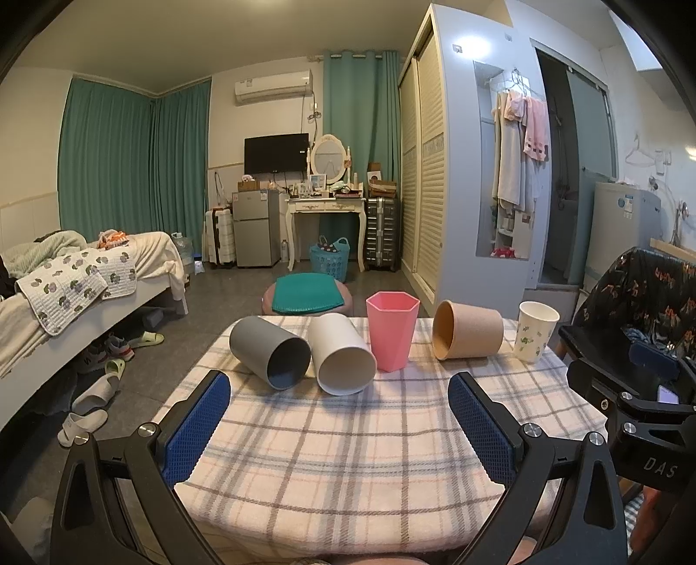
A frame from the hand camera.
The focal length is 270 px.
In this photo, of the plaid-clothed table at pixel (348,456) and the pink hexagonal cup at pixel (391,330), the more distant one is the pink hexagonal cup.
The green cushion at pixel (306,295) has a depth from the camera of 73.5 cm.
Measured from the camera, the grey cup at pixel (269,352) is 29.1 cm away.
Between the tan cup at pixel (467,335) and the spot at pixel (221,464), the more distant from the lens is the tan cup at pixel (467,335).
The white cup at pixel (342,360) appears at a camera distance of 29.9 cm.
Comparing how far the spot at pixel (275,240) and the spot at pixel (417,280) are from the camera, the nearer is the spot at pixel (417,280).
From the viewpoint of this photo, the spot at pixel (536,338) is 31.8 cm away.
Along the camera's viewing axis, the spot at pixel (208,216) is 255.6 cm out.
